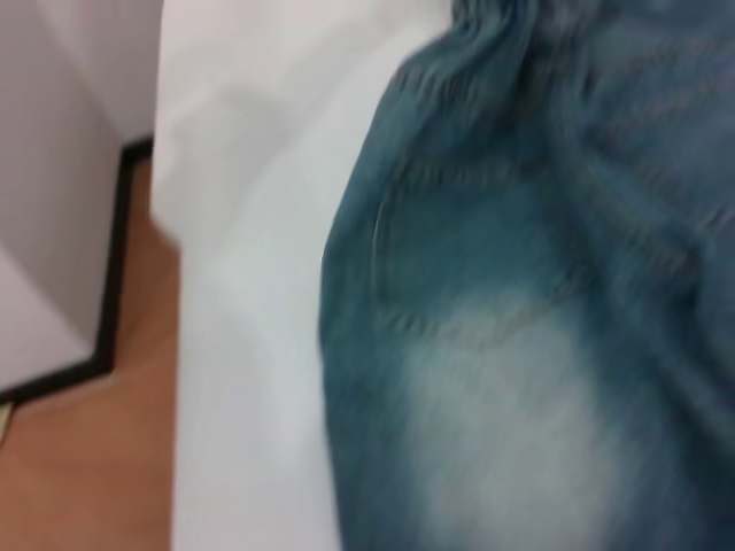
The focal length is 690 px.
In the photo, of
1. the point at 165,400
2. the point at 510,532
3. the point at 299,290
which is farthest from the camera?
the point at 165,400

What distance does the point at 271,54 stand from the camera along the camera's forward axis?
0.660 m

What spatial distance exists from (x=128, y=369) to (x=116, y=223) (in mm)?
444

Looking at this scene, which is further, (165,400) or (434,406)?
(165,400)

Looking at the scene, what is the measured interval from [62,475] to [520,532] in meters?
1.263

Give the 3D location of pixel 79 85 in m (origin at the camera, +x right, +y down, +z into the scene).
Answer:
(-0.736, -0.479, 1.750)

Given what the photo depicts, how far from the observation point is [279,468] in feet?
1.140

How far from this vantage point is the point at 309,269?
0.442 m

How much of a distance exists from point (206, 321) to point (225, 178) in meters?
0.146

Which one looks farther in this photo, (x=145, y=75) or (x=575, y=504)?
(x=145, y=75)

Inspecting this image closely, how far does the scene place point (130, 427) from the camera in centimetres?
138.3

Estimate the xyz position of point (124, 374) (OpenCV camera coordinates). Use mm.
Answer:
(-532, 207, 1485)

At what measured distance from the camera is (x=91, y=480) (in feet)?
4.324

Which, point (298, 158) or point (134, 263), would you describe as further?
point (134, 263)

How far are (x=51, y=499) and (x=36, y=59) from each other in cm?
95.5

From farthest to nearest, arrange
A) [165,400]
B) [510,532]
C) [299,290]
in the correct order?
1. [165,400]
2. [299,290]
3. [510,532]

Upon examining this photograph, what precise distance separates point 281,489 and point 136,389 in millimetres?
1204

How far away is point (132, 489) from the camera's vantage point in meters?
1.280

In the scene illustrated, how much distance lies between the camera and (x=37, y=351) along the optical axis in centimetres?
142.3

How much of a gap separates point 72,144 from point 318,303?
1.459 metres

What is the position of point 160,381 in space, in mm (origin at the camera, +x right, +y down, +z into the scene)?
(-446, 216, 1448)

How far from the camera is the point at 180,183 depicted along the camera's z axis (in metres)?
0.547

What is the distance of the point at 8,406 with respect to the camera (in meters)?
1.478
